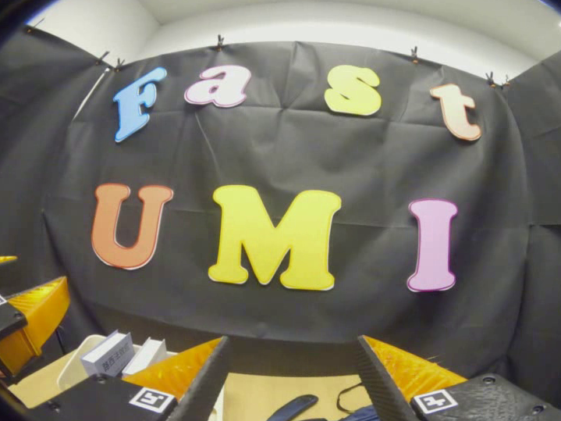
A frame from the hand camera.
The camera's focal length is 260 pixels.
Input: is pixel [256, 397] nearer to camera compared to pixel [99, 102]
Output: Yes
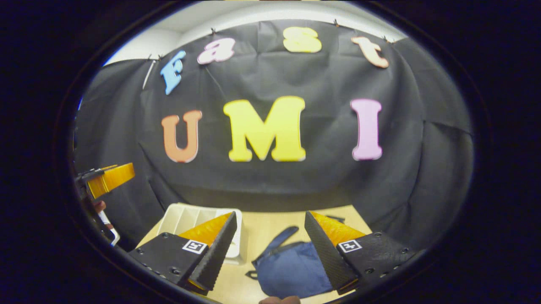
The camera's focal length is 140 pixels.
Input: is pixel [327, 182] nearer to camera compared to pixel [286, 94]
Output: No
